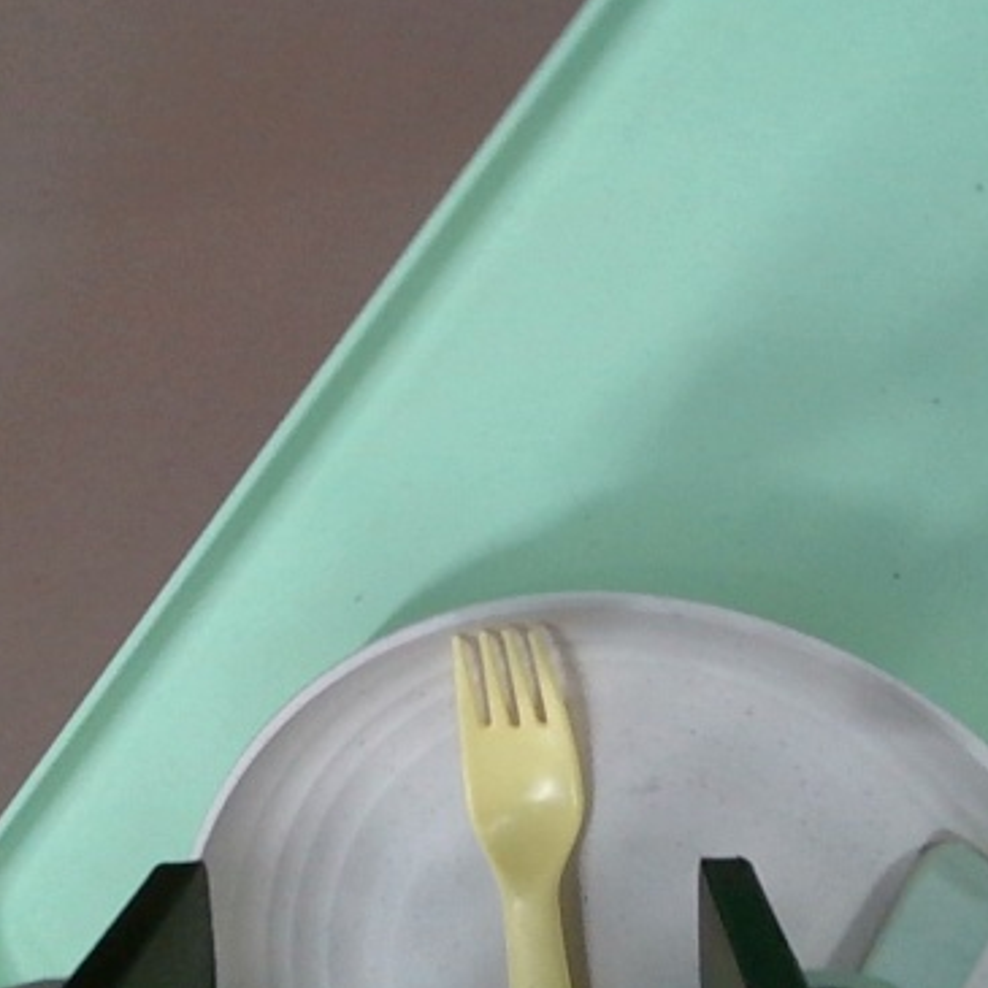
Prompt: If the end effector wanted to touch the fork at (521, 748), how should it shift along each of its own axes?
Response: 11mm to the right, 4mm up, 56mm forward

Prompt: Say whether the arm needs to shift left or right to align with the tray at (900, 296).
Response: right

Prompt: What left/right and up/down correction puts the plate at (743, 737) dead ahead of the jaws?
Response: 56mm to the right, 8mm up

Prompt: Along the gripper's pointing direction, would the tray at (900, 296) lie beyond a 30mm advance? Answer yes or no.
Response: yes

Prompt: How far forward, along the gripper's axis, is the plate at (743, 737) from the tips of the jaws?
Response: 50mm

